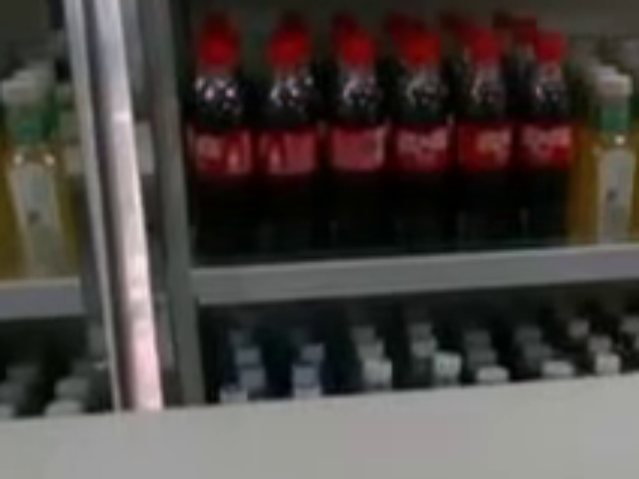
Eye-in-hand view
Let me know the depth of the spot at pixel (22, 97). (Unit: cm) Round it.

108cm.

Check: the spot at pixel (19, 158) nearer than 60cm to camera? (yes/no)

No.

I wonder if the spot at pixel (212, 414) is further away from the camera than the spot at pixel (393, 155). (yes/no)

No.

